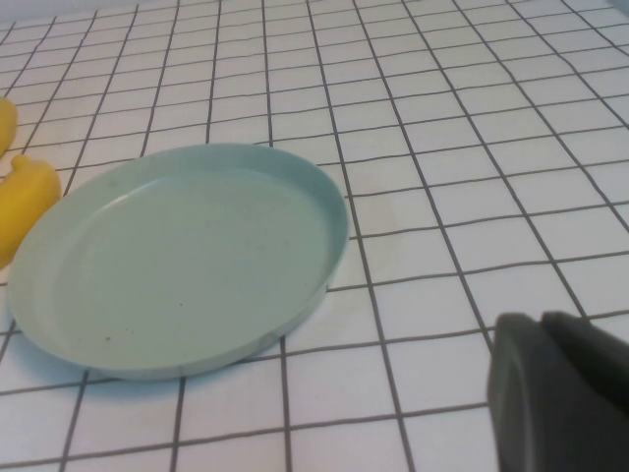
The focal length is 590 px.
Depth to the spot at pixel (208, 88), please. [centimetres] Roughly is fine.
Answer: Around 53 cm
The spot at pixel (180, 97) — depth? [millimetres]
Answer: Around 520 mm
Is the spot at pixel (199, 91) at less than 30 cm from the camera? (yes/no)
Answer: No
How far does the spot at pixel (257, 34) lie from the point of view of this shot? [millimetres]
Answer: Around 611 mm
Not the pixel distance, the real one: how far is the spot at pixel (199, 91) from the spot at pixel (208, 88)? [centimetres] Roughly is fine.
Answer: Around 1 cm
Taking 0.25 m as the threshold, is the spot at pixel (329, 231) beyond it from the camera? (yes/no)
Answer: Yes
